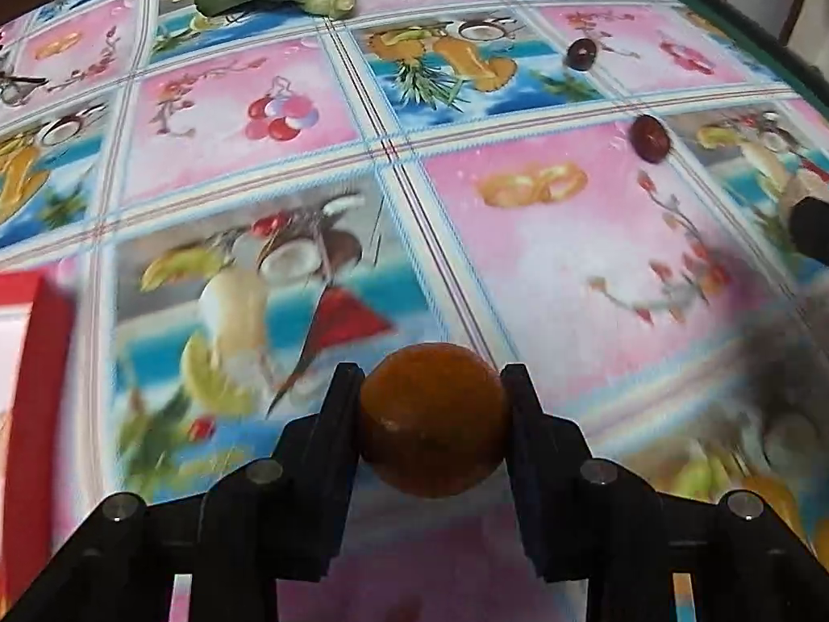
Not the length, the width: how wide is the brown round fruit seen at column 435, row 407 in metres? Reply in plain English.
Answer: I'd put it at 0.031 m.
